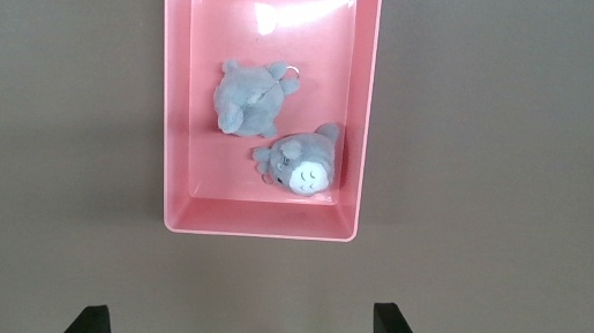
How far the fingers are from the small gray fuzzy toy located at (252, 92)? I need it in cm.

I estimate 40.3 centimeters.

